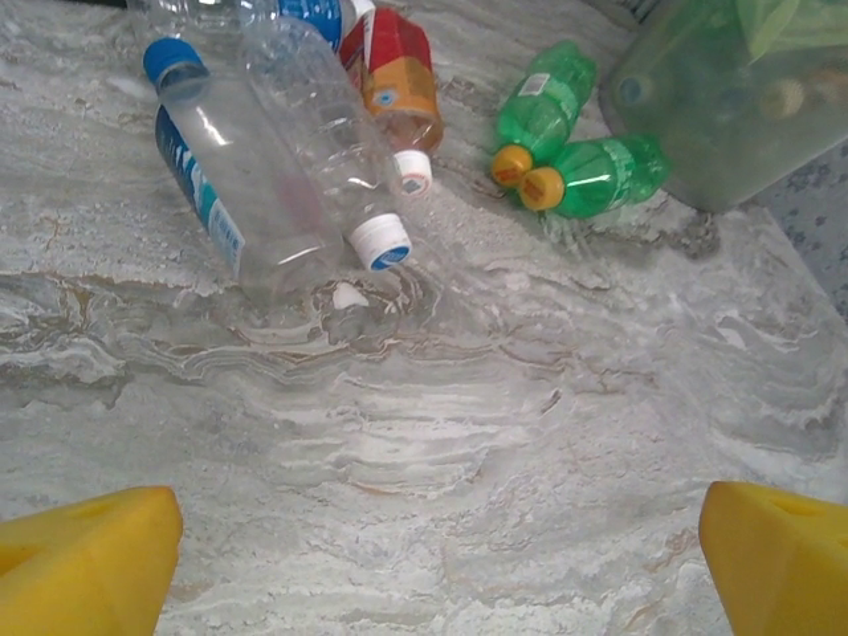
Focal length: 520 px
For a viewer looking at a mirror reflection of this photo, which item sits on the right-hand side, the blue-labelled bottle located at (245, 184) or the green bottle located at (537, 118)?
the blue-labelled bottle
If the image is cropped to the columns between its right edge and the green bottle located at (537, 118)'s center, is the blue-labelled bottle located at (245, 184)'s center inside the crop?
no
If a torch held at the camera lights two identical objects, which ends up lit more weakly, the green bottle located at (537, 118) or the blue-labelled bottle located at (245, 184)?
the green bottle
